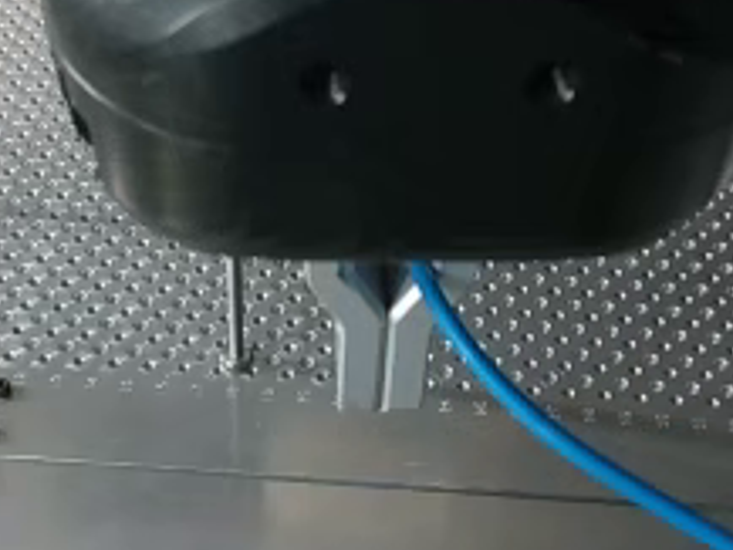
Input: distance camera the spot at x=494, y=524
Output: 52.4cm
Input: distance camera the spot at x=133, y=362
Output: 57.8cm
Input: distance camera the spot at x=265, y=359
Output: 58.7cm
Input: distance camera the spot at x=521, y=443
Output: 56.1cm
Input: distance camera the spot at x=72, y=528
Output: 50.2cm
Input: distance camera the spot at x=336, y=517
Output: 51.9cm
